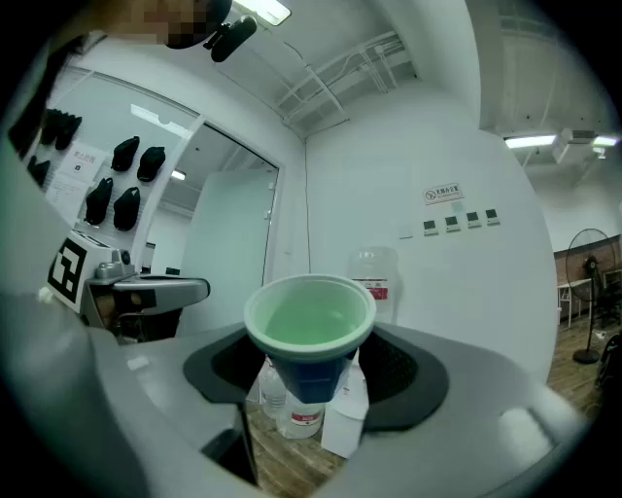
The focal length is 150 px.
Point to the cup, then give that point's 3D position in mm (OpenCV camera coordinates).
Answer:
(312,331), at (1, 66, 108)

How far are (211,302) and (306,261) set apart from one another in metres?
0.953

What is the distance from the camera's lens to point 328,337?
0.105 meters

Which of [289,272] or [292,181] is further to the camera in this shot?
[292,181]

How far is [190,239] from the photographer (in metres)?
1.236

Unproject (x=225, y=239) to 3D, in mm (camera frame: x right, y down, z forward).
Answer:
(-802, -78, 1267)

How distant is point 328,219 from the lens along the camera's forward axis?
4.174ft

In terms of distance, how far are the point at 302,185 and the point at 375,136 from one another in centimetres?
93.2

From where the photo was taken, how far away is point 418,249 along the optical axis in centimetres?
78.2

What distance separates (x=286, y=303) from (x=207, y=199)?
1.768 metres

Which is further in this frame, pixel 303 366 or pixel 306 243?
pixel 306 243

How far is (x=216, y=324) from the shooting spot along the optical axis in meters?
1.088

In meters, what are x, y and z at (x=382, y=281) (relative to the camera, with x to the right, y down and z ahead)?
(0.356, 0.167, 0.679)

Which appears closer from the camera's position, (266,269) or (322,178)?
(266,269)

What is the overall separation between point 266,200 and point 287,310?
4.787ft

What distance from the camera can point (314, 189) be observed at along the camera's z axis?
1479 millimetres

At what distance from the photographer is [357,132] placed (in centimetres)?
132.5

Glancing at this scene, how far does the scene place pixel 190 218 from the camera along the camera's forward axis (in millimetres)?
3346
